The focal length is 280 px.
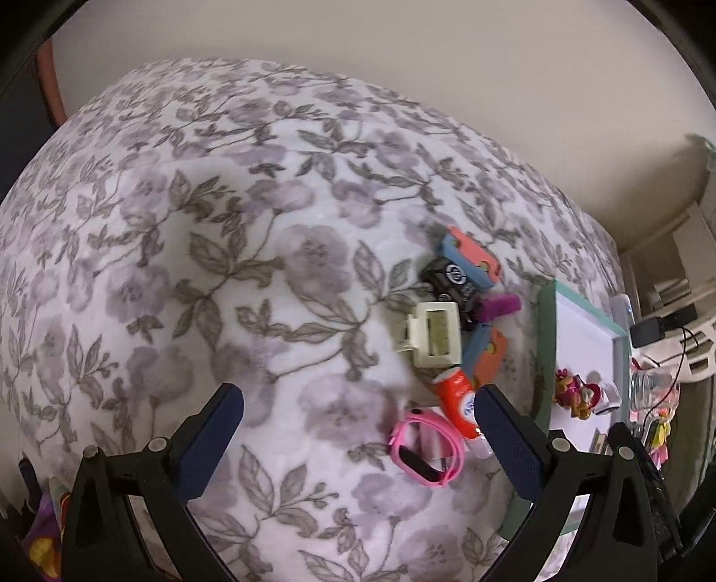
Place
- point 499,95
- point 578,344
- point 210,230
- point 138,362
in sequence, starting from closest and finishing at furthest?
point 138,362 → point 210,230 → point 578,344 → point 499,95

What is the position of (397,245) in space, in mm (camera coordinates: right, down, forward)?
(39, -60, 259)

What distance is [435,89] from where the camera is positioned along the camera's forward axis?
13.94 inches

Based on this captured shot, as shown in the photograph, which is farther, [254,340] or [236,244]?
[236,244]

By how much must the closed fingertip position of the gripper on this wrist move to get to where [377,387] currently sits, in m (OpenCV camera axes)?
(0.016, 0.028, 0.079)

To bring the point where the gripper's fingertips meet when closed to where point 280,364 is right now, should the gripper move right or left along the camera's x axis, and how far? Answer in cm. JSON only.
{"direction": "left", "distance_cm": 5.7}

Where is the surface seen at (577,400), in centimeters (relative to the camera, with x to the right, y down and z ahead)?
(24.1, 10.2, 21.6)

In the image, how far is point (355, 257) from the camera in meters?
0.24

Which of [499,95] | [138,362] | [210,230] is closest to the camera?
[138,362]

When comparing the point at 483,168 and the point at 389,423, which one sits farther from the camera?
the point at 483,168

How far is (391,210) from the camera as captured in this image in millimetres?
271

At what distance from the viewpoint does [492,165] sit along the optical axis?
0.36 metres

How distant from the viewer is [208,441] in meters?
0.08

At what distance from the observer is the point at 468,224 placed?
11.55 inches

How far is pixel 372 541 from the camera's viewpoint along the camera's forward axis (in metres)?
0.16

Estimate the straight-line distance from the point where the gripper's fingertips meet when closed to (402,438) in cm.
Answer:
9.3

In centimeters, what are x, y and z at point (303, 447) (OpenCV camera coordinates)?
(-3.9, 10.3, 18.2)

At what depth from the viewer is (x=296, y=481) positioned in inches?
6.76

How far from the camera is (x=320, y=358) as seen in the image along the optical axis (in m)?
0.21

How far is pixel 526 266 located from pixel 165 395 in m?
0.40

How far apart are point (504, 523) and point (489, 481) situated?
0.06 metres

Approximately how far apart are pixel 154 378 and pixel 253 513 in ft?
0.42

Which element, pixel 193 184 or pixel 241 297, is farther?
pixel 193 184

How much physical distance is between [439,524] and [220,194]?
1.218 feet

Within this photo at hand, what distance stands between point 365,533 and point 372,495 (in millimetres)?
36

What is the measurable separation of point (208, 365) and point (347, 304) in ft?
0.40

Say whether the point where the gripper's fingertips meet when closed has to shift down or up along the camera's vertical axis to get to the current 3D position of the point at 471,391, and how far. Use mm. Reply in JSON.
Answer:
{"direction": "down", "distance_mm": 25}
